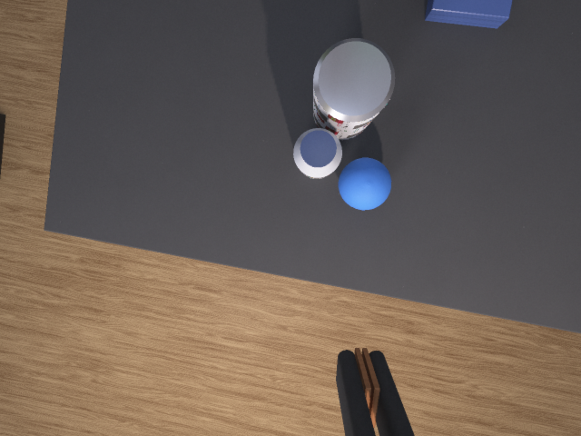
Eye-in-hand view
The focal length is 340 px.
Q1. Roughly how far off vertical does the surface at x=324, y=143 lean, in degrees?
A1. 90°

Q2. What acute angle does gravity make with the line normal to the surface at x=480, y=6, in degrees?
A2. 0°

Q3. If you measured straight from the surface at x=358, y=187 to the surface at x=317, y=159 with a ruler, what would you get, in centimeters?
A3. 8 centimetres

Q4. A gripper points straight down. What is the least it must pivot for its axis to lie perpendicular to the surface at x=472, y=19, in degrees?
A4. 90°

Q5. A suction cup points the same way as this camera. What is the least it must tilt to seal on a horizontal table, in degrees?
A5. 7°

